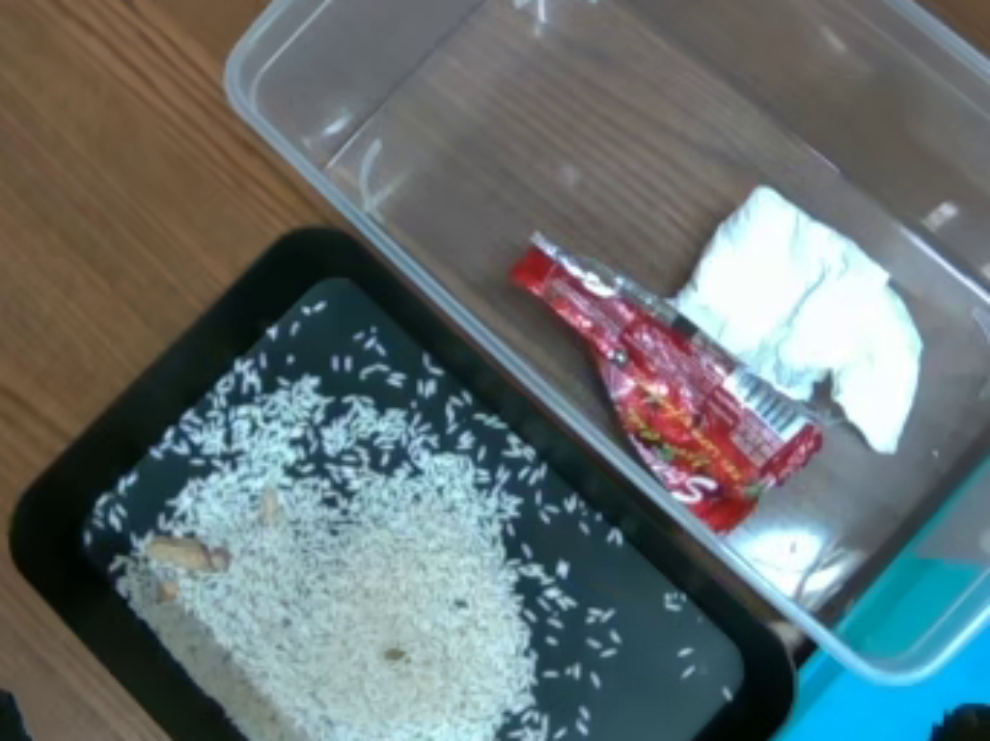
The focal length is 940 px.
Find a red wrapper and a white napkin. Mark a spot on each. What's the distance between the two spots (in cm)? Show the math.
Red wrapper: at (722, 435), depth ~ 36.3 cm
White napkin: at (785, 296), depth ~ 37.2 cm
Difference in the image plane ~ 6.1 cm
Depth difference = 37.2 - 36.3 = 0.9 cm
Straight-line distance = sqrt(difference in the image plane**2 + depth difference**2) = sqrt(6.1**2 + 0.9**2) = 6.2 cm
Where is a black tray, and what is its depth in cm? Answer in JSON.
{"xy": [279, 290], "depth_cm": 41.3}
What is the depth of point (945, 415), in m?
0.397
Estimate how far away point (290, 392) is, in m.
0.414
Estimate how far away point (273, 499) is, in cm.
40.7
